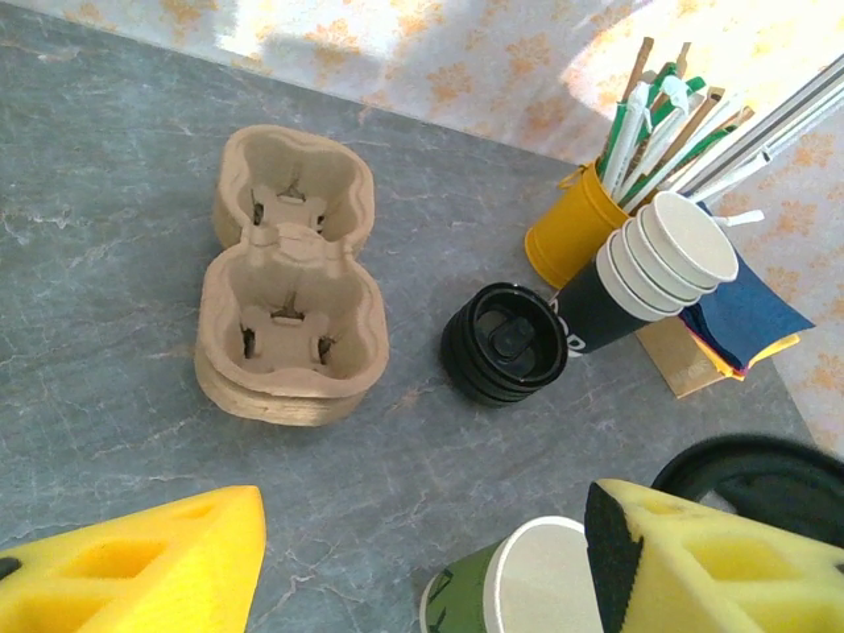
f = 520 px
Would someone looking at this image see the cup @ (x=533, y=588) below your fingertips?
yes
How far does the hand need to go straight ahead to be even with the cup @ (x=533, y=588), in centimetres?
roughly 12 centimetres
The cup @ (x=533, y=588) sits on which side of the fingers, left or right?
right
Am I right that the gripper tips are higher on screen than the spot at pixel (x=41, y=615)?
yes
